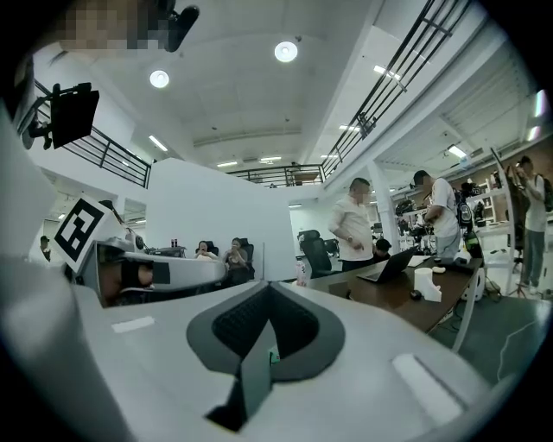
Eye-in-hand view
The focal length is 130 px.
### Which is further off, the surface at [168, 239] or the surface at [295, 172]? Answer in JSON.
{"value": "surface at [295, 172]"}

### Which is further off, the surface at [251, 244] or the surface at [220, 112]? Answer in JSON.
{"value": "surface at [220, 112]"}

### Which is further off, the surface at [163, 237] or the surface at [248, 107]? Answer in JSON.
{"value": "surface at [248, 107]"}

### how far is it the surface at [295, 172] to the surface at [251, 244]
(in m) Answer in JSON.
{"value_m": 3.27}

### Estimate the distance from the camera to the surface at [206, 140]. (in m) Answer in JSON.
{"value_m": 5.22}

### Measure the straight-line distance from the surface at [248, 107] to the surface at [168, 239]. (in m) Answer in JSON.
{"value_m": 5.01}

